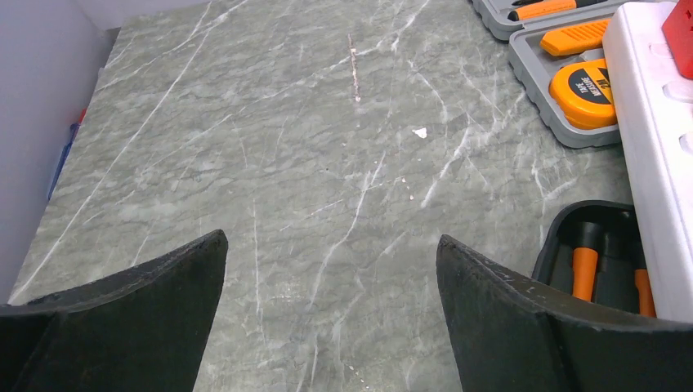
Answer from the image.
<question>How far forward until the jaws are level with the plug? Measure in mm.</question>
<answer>around 138 mm</answer>
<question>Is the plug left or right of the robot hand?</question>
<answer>right</answer>
